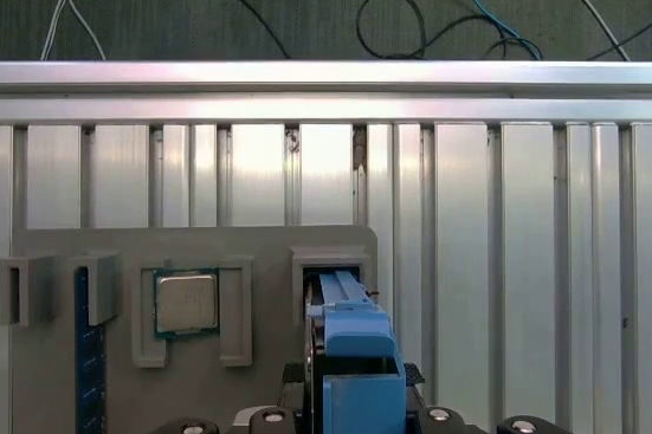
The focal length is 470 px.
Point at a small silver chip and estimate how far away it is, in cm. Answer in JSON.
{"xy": [185, 293], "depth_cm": 25.6}
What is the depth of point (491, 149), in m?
0.283
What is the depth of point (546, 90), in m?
0.281
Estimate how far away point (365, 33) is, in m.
1.123
